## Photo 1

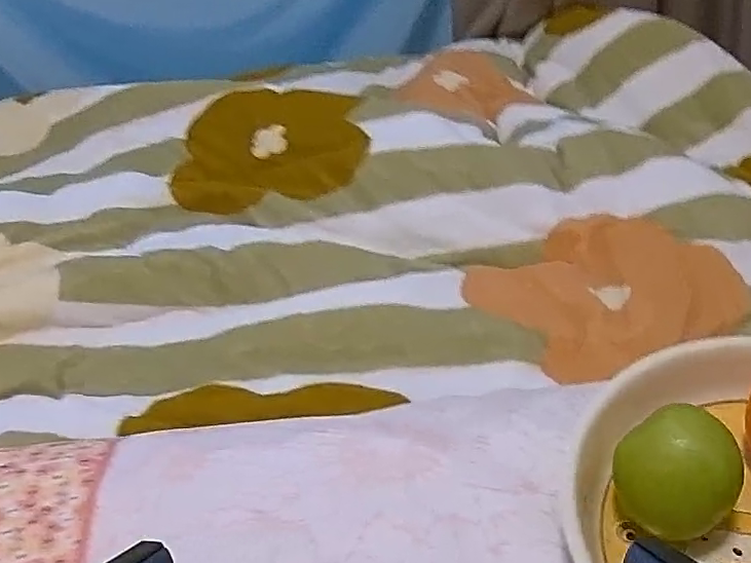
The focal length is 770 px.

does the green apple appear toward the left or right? right
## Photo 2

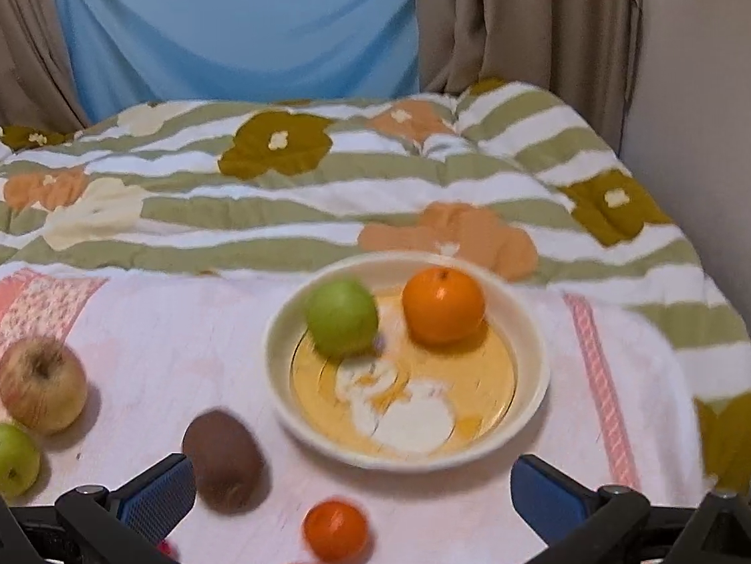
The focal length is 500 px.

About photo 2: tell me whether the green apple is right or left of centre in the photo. left
